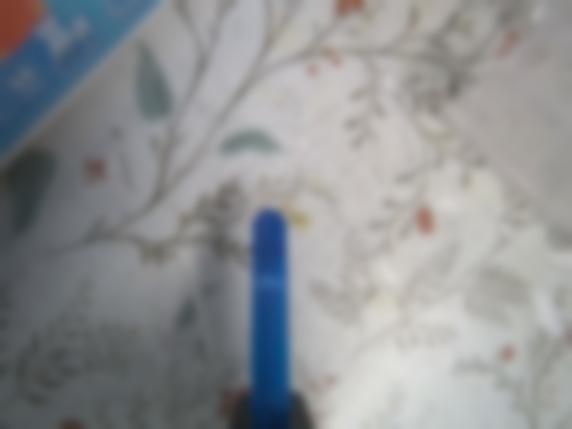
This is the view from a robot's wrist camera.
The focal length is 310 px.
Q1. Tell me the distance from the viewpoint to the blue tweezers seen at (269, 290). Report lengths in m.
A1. 0.089 meters

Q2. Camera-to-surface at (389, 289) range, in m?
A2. 0.129 meters

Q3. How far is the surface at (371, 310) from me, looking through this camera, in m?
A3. 0.127 meters

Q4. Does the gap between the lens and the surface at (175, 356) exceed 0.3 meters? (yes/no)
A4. No

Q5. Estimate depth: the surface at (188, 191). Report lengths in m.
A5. 0.124 meters

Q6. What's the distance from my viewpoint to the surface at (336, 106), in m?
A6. 0.134 meters

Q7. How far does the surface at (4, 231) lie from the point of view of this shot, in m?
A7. 0.116 meters

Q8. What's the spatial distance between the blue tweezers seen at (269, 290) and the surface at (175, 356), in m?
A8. 0.057 meters

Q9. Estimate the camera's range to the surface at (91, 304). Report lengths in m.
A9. 0.116 meters

